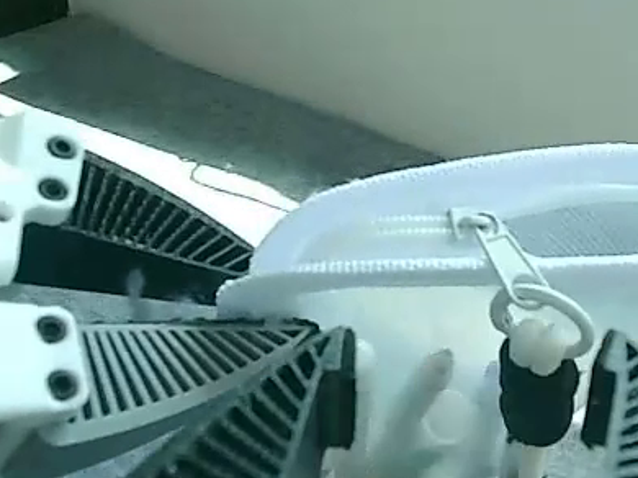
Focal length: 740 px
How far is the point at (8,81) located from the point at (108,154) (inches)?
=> Straight line: 6 in.
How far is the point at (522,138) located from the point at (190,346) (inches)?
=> Straight line: 17 in.
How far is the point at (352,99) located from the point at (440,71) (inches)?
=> Straight line: 4 in.
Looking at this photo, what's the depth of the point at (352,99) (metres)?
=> It's roughly 0.63 m from the lens.
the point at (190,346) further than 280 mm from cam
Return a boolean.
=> False
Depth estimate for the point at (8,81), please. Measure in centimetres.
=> That's 65 cm.
